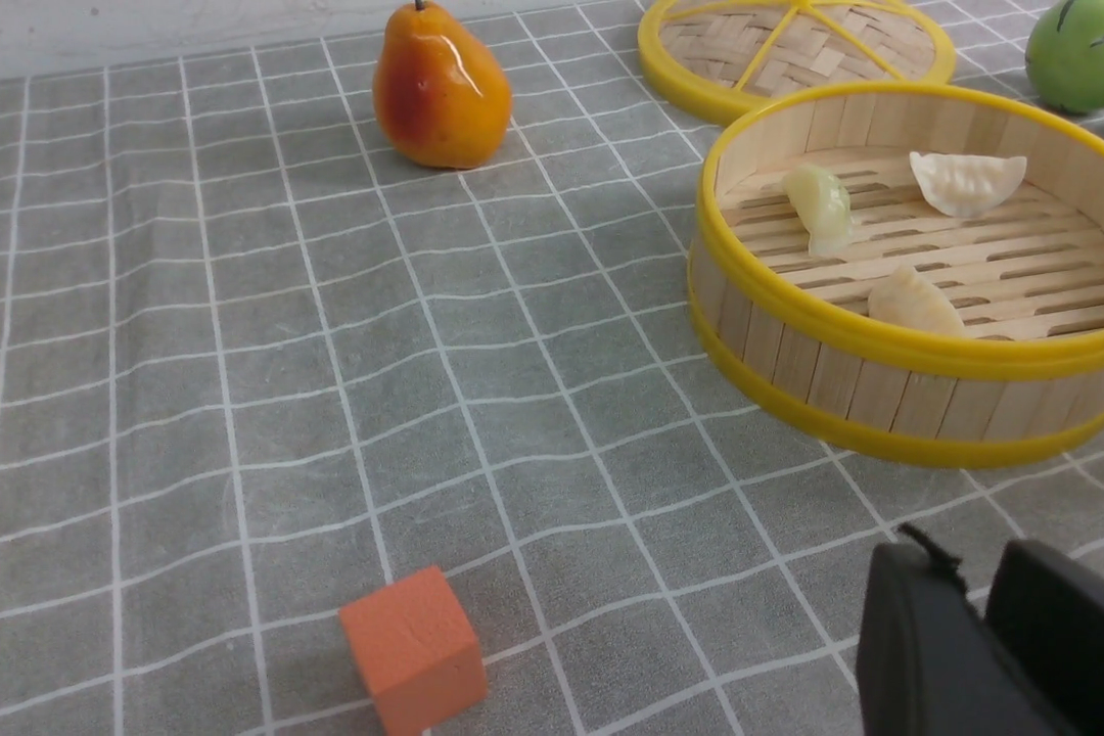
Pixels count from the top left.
- If the gripper were directly over the dumpling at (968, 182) but should be over the orange cube at (414, 642), which way should it shift to correct the error, right or left?
- left
- Suppose a person claims the dumpling is closer to the lens than the orange cube at (414, 642). Is that person right or wrong?
- wrong
- Compared with the spot now at the image centre, does the dumpling slip out of the picture later or earlier when the camera turns left?
- earlier
- If y increases upward from the bottom of the image, is the y of the dumpling minus the y of the orange cube at (414, 642) negative or positive?
- positive
- If the photo is cropped starting at the lower edge, would the orange cube at (414, 642) be removed before the dumpling?
- yes
